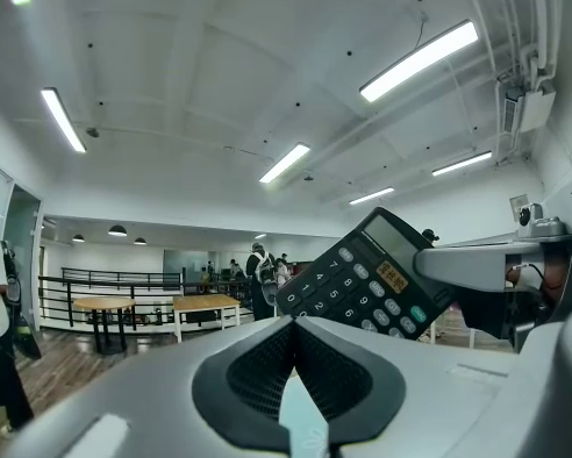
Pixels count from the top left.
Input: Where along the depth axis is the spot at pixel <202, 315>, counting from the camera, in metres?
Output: 3.842
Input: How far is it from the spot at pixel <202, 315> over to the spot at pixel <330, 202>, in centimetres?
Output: 506.0
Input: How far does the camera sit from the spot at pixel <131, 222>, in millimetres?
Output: 2825
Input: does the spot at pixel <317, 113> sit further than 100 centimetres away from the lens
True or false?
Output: True
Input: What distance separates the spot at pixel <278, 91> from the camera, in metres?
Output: 2.101
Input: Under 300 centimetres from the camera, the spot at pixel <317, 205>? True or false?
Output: False
